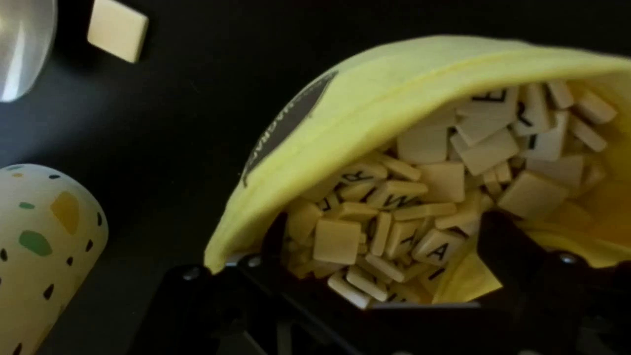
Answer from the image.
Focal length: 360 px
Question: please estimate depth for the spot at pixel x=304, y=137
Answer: Its depth is about 114 mm.

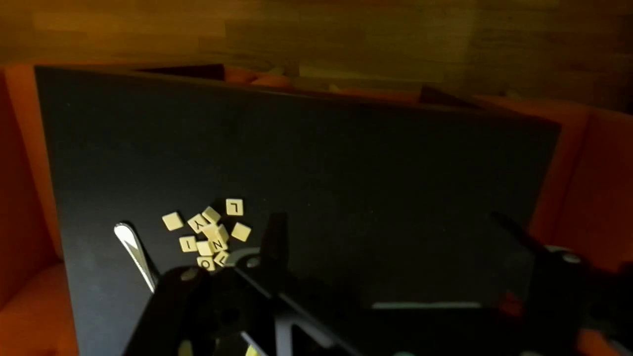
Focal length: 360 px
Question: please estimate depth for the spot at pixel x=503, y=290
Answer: Its depth is about 430 mm.

